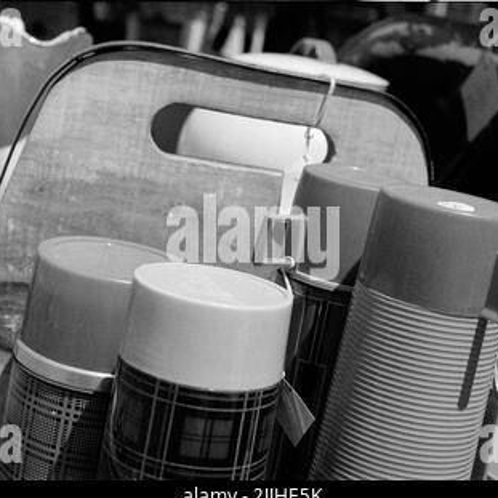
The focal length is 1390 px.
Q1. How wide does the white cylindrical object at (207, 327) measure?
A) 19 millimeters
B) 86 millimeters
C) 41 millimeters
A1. B

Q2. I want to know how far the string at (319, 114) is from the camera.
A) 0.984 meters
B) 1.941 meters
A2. A

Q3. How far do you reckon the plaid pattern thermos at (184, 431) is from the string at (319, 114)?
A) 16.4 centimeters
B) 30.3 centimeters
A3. B

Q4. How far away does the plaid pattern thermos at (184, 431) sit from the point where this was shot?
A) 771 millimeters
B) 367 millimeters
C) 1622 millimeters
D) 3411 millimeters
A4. A

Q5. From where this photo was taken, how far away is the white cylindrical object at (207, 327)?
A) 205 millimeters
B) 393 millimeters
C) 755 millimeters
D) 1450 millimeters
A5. C

